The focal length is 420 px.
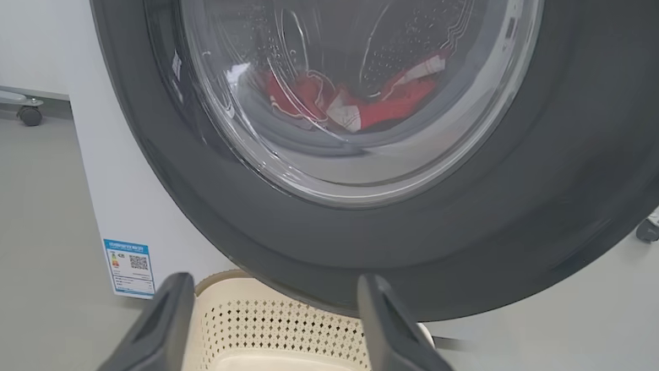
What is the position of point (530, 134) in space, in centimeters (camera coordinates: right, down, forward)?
(17.1, -4.2, 37.7)

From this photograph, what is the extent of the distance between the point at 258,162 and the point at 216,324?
0.209 m

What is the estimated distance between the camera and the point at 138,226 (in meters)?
0.477

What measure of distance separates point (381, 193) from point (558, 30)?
19.7 centimetres

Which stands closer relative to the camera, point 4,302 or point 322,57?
point 322,57

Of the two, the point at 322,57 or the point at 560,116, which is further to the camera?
the point at 322,57

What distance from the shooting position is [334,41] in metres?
0.428

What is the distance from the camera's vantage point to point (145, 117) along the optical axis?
0.379m

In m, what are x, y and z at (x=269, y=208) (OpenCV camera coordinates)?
(-0.060, 0.024, 0.412)

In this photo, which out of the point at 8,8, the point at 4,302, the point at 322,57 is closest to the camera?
the point at 322,57

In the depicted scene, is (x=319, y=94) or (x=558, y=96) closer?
(x=558, y=96)

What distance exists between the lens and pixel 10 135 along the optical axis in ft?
2.756

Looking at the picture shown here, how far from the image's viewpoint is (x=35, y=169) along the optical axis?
2.500ft

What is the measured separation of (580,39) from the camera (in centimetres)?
34.8

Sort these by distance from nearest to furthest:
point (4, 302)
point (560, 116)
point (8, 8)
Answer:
point (560, 116) → point (4, 302) → point (8, 8)

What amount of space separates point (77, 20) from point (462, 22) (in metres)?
0.348

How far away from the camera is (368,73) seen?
441 millimetres

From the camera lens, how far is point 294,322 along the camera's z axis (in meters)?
0.508

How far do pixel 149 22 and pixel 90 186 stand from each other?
207 millimetres

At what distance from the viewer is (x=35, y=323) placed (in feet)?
1.636

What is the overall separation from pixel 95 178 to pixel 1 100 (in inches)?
25.44

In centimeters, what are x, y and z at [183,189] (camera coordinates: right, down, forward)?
(-14.5, 0.4, 40.3)

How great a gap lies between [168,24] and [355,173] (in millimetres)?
226
